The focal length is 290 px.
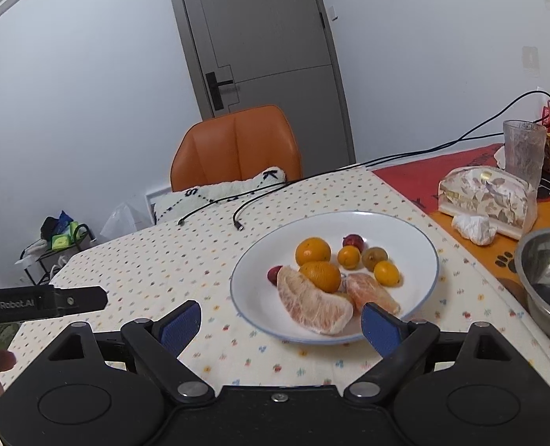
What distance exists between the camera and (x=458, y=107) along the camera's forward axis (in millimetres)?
785

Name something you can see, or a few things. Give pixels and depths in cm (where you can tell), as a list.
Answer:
- floral tissue box (487, 200): 30.1 cm
- glass (524, 149)
- brownish fruit (374, 257): 28.8 cm
- crumpled tissue (473, 229): 30.0 cm
- white plate (408, 235): 29.5 cm

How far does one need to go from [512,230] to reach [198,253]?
1.469 ft

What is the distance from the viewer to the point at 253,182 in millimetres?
908

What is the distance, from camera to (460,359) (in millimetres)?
60

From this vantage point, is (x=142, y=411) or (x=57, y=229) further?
(x=57, y=229)

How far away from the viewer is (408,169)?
0.556 m

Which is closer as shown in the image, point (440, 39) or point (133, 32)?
point (440, 39)

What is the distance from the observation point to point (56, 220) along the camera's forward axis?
160.8cm

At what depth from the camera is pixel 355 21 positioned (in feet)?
3.940

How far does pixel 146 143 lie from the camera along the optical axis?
5.417ft

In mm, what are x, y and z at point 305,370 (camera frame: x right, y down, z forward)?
(25, 121, 219)

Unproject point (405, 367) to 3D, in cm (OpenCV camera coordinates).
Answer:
(3.3, 3.6, 6.2)

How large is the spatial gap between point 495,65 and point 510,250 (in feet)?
2.110

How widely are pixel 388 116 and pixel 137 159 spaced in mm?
1473

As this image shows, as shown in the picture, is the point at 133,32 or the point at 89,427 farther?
the point at 133,32

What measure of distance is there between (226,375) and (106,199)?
187.4cm

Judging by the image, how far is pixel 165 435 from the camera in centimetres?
4.0
